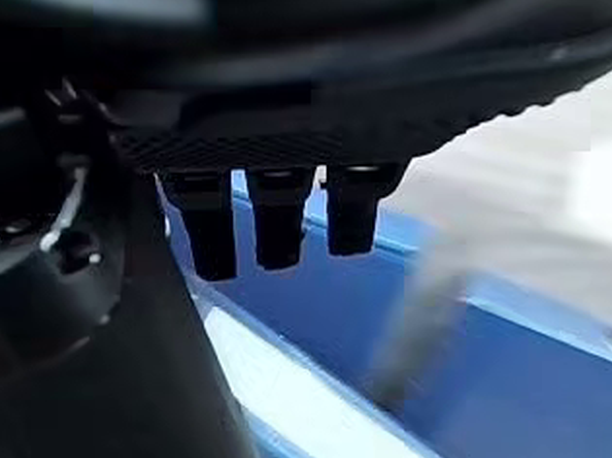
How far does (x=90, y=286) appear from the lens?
0.059 metres

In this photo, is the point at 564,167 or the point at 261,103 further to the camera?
the point at 564,167

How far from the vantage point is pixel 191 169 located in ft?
0.236

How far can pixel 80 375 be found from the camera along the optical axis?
0.060 metres

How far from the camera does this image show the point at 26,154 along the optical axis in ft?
0.186

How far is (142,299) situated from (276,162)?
2.3cm

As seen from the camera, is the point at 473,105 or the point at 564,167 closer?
the point at 473,105

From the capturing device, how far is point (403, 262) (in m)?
0.264

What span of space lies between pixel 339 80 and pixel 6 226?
3.6 cm

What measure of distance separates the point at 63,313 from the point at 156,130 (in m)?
0.021

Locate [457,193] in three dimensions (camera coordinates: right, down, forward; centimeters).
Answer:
(6.9, -1.5, 30.0)

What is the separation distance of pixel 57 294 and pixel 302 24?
1.32 inches

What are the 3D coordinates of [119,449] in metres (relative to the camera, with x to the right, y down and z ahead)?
(-0.022, 0.026, 0.066)

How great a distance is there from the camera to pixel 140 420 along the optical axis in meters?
0.066

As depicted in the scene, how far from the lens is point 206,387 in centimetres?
7.5

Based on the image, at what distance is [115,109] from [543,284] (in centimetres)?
28.3

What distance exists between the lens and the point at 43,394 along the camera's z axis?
59 millimetres

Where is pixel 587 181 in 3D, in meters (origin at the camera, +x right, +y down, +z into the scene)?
(0.120, -0.018, 0.287)

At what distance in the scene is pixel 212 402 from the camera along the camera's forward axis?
2.99 inches

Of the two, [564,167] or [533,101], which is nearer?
[533,101]
